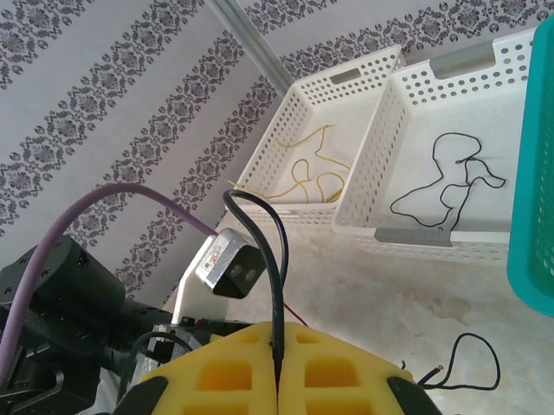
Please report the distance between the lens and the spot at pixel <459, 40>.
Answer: 55.4 centimeters
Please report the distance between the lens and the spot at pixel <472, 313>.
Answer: 34.7 centimeters
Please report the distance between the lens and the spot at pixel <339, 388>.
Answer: 6.1 centimeters
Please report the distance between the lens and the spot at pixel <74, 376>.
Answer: 25.7 centimeters
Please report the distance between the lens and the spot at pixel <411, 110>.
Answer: 55.9 centimeters
